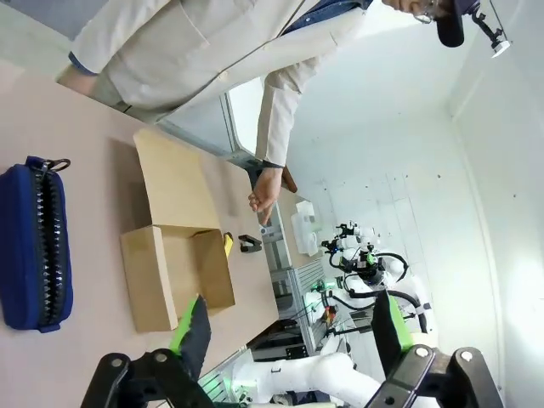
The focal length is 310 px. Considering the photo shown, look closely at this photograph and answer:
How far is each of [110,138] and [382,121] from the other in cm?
317.9

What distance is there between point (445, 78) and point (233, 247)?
102.83 inches

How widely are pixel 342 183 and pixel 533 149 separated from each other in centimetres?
206.0

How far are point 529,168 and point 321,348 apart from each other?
207.7 centimetres

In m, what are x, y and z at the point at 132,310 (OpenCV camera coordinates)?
(-0.253, 0.184, 0.495)

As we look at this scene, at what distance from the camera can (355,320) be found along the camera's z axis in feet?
8.587

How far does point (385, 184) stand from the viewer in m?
3.208

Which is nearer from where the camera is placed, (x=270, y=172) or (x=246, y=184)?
(x=270, y=172)

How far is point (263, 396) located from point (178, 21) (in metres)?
1.095

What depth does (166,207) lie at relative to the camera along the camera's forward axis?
1.783ft

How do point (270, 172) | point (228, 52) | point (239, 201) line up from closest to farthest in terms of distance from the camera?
point (228, 52), point (270, 172), point (239, 201)

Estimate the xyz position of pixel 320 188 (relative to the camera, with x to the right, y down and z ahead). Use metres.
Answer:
(0.541, -0.229, 3.415)

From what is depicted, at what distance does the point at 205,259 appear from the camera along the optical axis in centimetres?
72.1

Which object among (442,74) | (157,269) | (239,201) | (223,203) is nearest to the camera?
(157,269)

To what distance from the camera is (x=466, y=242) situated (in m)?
2.906

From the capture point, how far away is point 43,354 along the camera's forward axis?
30.4 cm

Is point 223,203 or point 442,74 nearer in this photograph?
point 223,203

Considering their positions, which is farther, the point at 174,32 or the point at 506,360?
the point at 506,360

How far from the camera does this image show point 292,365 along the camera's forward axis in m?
0.917

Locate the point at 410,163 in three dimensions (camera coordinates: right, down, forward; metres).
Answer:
(1.508, -0.494, 3.127)

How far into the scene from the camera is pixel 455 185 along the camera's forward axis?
296.8 centimetres

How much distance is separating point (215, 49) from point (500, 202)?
9.514ft

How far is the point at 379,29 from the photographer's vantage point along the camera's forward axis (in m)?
1.726
